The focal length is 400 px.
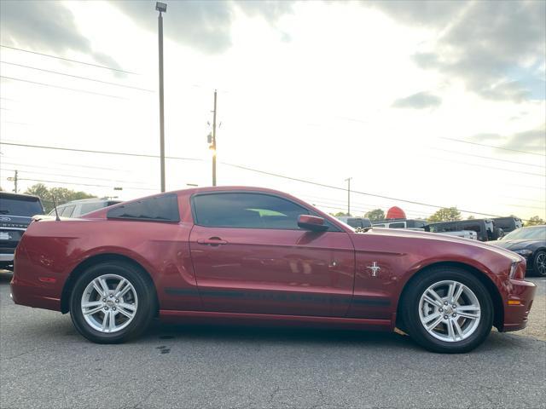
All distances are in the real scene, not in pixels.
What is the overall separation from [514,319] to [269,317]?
87.1 inches

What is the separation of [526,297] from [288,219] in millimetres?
2290

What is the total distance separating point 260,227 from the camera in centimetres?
377

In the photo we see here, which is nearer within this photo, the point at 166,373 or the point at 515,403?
the point at 515,403

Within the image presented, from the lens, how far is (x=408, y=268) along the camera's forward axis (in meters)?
3.57

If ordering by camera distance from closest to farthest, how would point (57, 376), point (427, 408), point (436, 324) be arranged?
point (427, 408) → point (57, 376) → point (436, 324)

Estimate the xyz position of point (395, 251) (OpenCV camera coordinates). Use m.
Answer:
(1.11, 0.43, 3.62)

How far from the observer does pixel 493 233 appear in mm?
18422

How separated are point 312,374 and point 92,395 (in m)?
1.49

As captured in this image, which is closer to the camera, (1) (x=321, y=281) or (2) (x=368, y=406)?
(2) (x=368, y=406)

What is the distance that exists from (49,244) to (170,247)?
123 cm

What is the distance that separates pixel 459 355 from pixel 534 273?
7990 millimetres

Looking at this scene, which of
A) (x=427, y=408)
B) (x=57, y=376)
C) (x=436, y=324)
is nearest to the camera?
(x=427, y=408)

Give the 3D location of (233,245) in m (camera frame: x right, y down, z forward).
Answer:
(-0.37, 0.38, 3.66)

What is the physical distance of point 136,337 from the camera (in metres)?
3.79

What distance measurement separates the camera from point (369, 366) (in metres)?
3.09

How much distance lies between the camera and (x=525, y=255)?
9.67 meters

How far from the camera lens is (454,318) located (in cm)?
355

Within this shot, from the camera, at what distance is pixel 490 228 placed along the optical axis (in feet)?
57.8

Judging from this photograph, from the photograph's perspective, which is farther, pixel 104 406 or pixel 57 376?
pixel 57 376

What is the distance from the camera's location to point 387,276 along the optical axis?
357 cm

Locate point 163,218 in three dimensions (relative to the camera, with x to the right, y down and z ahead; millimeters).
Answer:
(-1081, 139, 3922)

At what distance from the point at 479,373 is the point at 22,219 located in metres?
8.49
